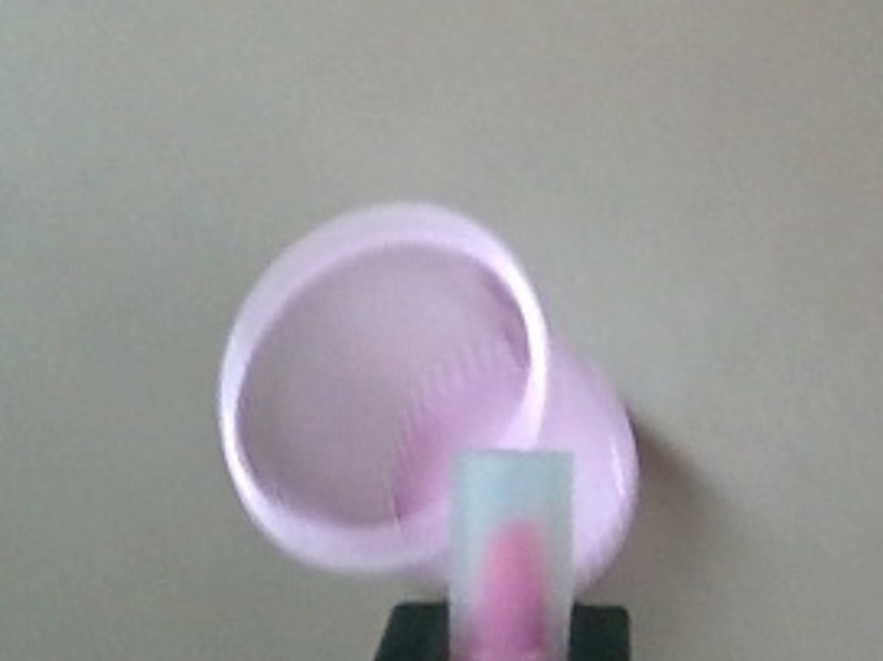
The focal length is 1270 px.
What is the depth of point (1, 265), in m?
0.498
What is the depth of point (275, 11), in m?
0.507
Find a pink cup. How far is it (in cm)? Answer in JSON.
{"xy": [392, 346], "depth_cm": 38.4}
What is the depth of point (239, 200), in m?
0.476
